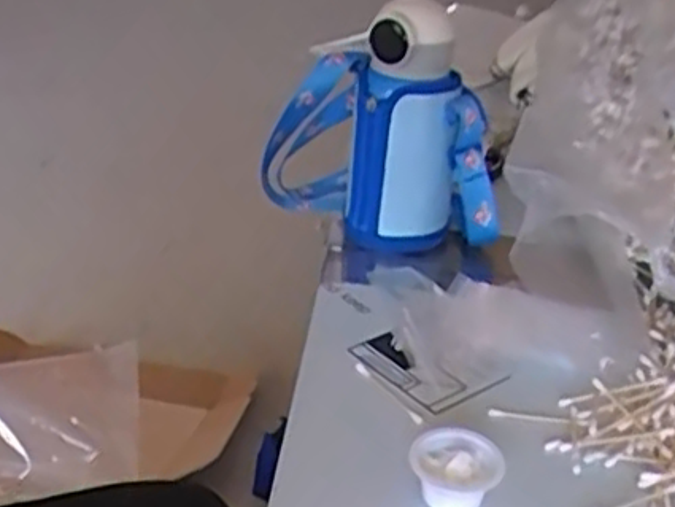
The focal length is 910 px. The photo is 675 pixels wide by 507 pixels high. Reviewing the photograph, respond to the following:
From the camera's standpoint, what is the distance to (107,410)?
43.85 inches

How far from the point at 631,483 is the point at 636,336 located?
14.9 cm

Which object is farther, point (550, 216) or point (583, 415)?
point (550, 216)

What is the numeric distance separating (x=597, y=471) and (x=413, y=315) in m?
0.193

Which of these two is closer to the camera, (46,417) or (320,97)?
(320,97)

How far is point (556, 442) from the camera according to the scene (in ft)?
1.897

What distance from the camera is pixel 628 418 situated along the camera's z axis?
0.593 meters

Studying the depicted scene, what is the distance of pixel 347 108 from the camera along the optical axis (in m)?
0.841

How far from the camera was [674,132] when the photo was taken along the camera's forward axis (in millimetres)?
693

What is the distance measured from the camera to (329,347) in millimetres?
669

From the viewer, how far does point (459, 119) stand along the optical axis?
2.478 ft

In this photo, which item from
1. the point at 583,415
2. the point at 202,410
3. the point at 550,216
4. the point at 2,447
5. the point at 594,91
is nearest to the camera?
the point at 583,415

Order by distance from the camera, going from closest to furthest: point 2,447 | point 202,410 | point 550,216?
point 550,216 → point 2,447 → point 202,410

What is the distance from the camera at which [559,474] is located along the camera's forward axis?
553 millimetres

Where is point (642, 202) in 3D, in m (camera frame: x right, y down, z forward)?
(0.229, -0.038, 0.682)

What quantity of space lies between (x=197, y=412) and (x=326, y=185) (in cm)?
48.9

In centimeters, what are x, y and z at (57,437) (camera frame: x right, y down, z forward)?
(-32.8, 21.6, 107.1)

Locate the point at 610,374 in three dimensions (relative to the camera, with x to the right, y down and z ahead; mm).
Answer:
(190, 84, 631)

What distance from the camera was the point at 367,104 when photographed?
74.5cm

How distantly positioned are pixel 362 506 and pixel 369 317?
20.2 cm

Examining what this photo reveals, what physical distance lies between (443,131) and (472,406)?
10.06 inches

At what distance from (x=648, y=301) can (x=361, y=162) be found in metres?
0.260

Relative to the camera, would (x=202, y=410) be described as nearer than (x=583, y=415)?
No
